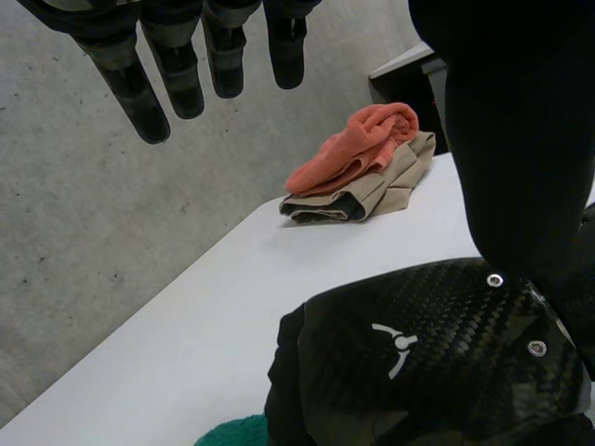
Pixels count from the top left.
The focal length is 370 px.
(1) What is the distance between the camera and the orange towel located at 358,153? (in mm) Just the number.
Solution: 556
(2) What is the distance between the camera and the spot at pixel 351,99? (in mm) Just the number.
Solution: 1503
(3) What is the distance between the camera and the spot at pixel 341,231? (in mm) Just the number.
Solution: 579
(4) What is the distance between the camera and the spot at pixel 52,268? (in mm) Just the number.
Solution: 576
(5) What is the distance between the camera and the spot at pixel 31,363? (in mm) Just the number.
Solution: 538
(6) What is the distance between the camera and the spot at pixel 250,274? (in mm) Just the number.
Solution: 589
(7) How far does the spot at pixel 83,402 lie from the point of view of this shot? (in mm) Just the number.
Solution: 464
